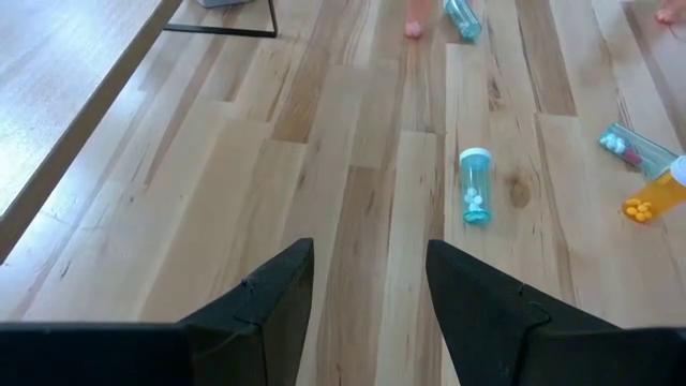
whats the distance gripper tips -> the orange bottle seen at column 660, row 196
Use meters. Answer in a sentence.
The gap from the gripper tips to the orange bottle seen at column 660, row 196 is around 0.28 m.

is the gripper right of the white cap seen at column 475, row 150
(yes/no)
no

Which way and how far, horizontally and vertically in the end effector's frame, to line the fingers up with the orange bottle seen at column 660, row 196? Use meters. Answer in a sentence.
In the gripper's own frame, pointing the fingers straight at the orange bottle seen at column 660, row 196 calls for a shift of 0.23 m to the right and 0.04 m down.

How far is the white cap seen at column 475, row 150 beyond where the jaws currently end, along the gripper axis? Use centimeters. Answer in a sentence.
Along the gripper's pointing direction, the white cap seen at column 475, row 150 lies ahead of the fingertips by 20 cm.

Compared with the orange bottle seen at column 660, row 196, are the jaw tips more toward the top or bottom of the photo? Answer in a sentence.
The jaw tips are closer to the bottom edge than the orange bottle seen at column 660, row 196.

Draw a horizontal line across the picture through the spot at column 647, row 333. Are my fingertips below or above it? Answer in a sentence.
The fingertips appear above the spot at column 647, row 333 in the picture.

